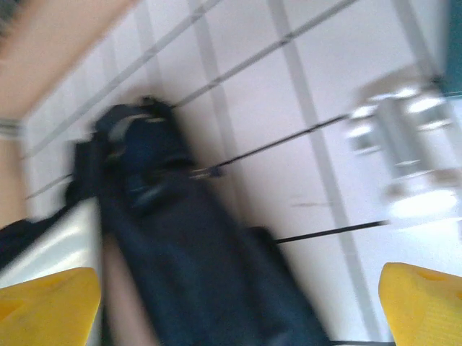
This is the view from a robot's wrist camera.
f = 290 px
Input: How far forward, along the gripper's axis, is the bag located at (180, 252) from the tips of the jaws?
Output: 11.6 cm.
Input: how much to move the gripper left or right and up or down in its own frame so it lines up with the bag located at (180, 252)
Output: Left 4.4 cm, then down 9.1 cm.
